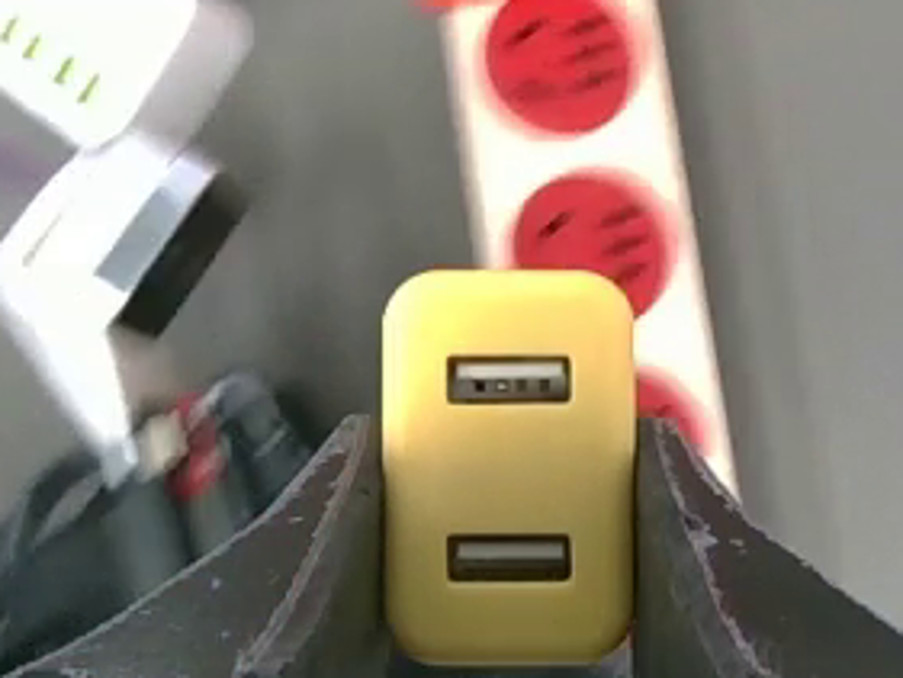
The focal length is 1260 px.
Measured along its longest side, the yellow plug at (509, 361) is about 4.0 cm.
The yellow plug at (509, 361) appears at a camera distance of 12.7 cm.
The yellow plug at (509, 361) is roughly 2.5 cm across.
